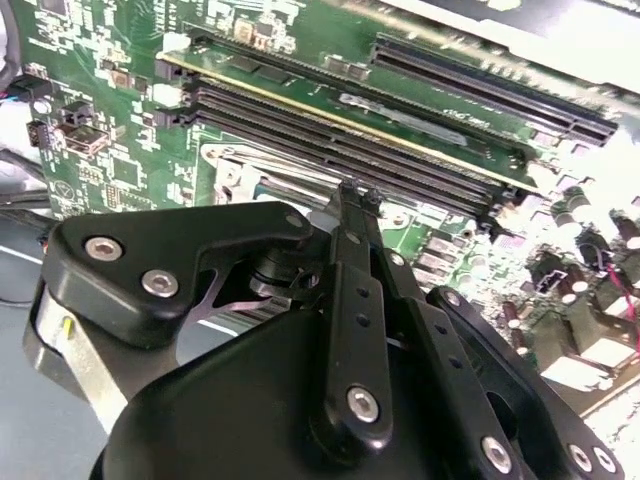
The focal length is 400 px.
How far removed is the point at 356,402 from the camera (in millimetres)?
62

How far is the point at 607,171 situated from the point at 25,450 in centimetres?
28.2

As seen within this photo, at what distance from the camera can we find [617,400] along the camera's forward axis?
17.4cm

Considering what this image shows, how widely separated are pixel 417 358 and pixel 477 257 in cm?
11.9

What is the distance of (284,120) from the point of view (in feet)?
0.544

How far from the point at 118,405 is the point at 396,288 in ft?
0.233

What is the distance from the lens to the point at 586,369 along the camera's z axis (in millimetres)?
178

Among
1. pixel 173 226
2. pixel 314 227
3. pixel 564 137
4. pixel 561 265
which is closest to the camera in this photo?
pixel 173 226

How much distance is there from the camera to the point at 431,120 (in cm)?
14.8

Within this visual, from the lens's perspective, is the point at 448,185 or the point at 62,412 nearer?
the point at 448,185

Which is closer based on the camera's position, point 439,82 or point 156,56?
point 439,82

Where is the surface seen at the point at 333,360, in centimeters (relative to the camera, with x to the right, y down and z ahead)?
(0.3, 2.1, 6.8)

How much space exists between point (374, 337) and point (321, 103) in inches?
3.39

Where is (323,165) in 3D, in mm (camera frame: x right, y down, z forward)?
(2, -32, 174)

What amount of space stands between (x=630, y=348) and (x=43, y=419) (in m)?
0.274

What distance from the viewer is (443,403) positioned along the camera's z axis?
2.82 inches

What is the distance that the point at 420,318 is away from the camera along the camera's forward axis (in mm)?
92

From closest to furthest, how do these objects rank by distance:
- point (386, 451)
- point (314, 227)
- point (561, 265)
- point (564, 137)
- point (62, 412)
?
point (386, 451)
point (314, 227)
point (564, 137)
point (561, 265)
point (62, 412)

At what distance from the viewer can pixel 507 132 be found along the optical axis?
0.502 ft

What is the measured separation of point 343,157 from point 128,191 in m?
0.122

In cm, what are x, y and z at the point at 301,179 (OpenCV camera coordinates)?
(-0.8, -2.7, 18.2)

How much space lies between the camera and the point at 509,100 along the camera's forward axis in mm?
138

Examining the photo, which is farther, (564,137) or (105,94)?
(105,94)
